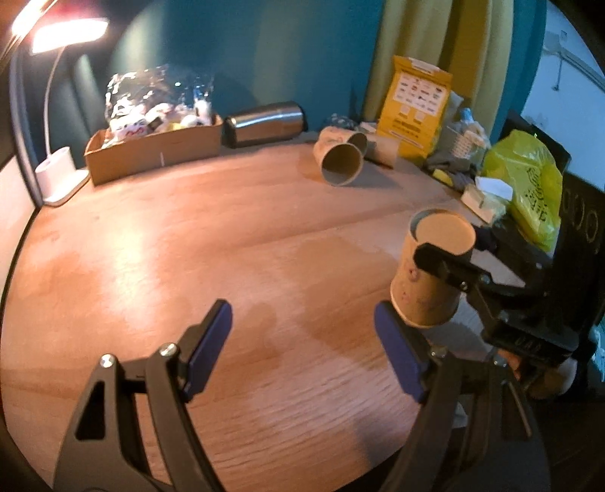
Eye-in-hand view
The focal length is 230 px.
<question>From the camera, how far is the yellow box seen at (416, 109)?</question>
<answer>About 43.5 centimetres</answer>
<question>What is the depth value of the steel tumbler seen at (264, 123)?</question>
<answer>About 40.9 centimetres</answer>
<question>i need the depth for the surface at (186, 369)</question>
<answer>About 6.4 centimetres</answer>
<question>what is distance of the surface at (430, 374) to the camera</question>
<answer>About 6.4 centimetres</answer>
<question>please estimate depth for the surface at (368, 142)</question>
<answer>About 43.9 centimetres</answer>
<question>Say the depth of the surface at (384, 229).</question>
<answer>About 30.7 centimetres</answer>
